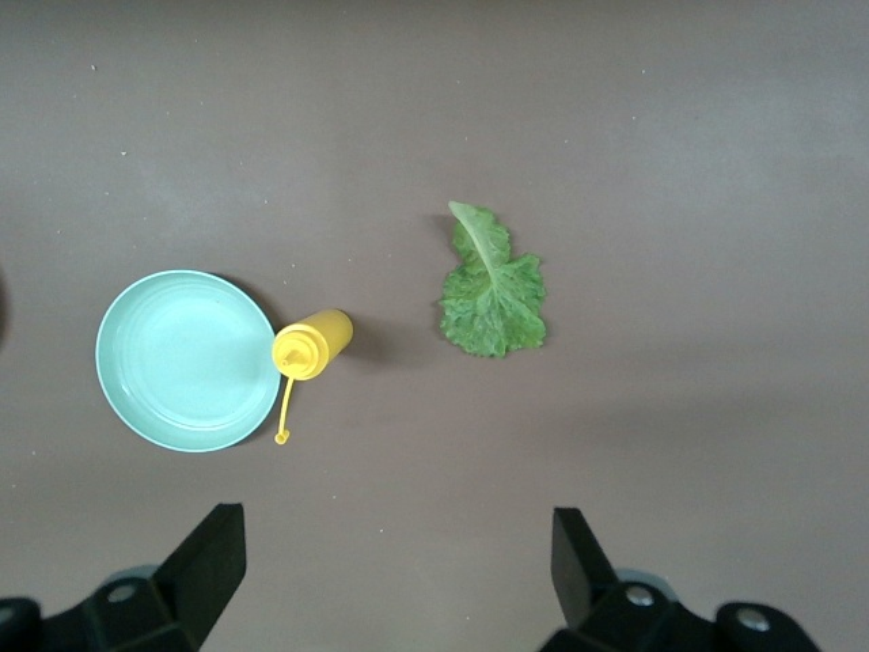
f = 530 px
1. Is the lettuce leaf close enough for the gripper's fingertips, given they can travel 200 mm at most?
A: Yes
B: No
B
2. Are the fingers to the right of the yellow squeeze bottle?
A: Yes
B: No
A
3. Would the fingertips undershoot the yellow squeeze bottle if the gripper advanced 500 mm?
A: Yes
B: No
B
